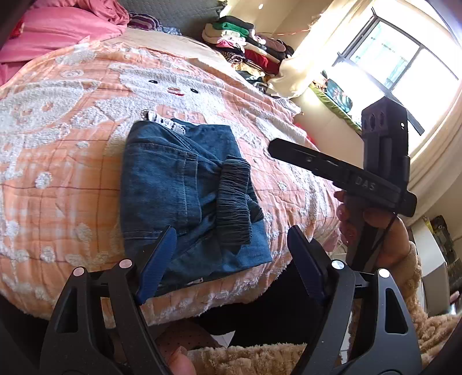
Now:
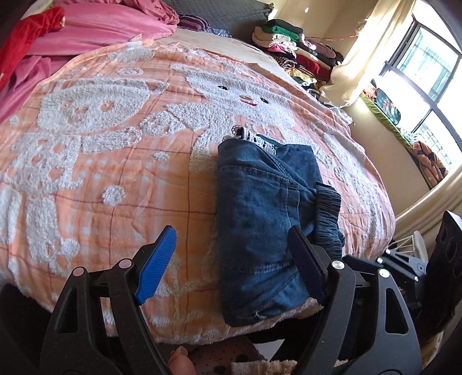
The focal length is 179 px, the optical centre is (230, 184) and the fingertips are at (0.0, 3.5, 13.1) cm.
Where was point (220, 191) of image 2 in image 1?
[123, 168]
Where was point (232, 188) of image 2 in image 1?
[129, 162]
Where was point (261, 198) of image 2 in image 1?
[156, 169]
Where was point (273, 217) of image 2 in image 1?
[165, 186]
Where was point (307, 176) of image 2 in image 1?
[223, 153]
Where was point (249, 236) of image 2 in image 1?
[139, 203]
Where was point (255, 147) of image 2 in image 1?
[158, 126]
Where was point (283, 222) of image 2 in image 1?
[175, 189]
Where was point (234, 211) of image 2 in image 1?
[129, 181]
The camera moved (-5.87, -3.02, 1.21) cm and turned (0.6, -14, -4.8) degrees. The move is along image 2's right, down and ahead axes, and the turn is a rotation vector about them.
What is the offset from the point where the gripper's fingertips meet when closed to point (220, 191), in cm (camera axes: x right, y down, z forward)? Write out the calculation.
Match in image 1: (123, 168)
Lens distortion: too large to triangulate
Depth ≈ 17.6 cm
Right of the camera = (x − centre x) × depth / focal length = (220 − 230) × 17.6 / 179 = -1.0 cm
Down from the camera = (y − centre y) × depth / focal length = (191 − 184) × 17.6 / 179 = 0.7 cm
From the fingertips = (right, down, depth) − fingertips = (-1.0, 0.7, 17.6) − (0.0, 3.5, 13.1) = (-1.0, -2.8, 4.5) cm
If I closed now, would that point be between the fingertips? no
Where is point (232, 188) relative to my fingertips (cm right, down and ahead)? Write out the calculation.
Match in image 1: (129, 162)
Lens distortion: too large to triangulate
Depth ≈ 16.3 cm
Right of the camera = (x − centre x) × depth / focal length = (232 − 230) × 16.3 / 179 = 0.2 cm
Down from the camera = (y − centre y) × depth / focal length = (188 − 184) × 16.3 / 179 = 0.4 cm
From the fingertips = (right, down, depth) − fingertips = (0.2, 0.4, 16.3) − (0.0, 3.5, 13.1) = (0.2, -3.1, 3.2) cm
If I closed now, would that point be between the fingertips? no
